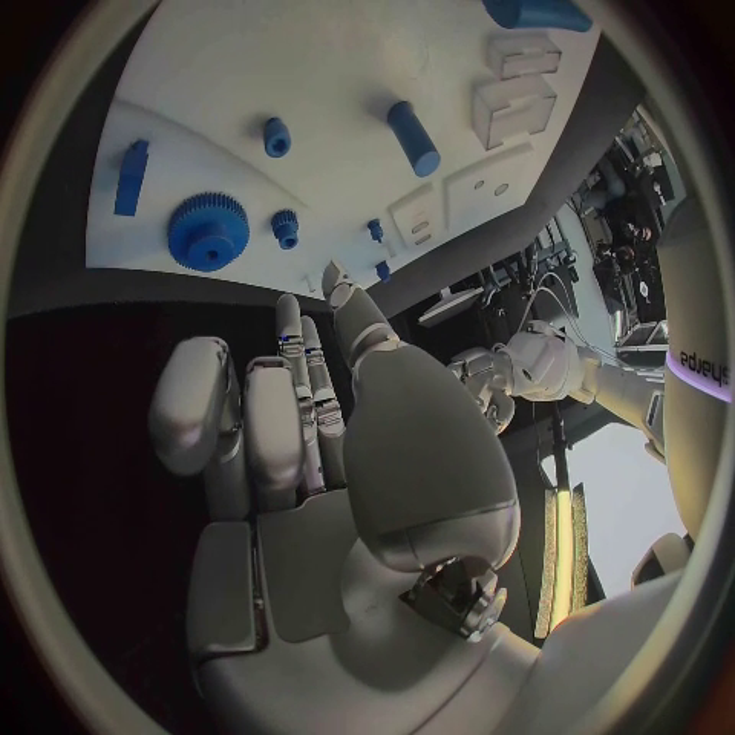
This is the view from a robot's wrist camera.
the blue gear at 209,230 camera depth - 0.10 m
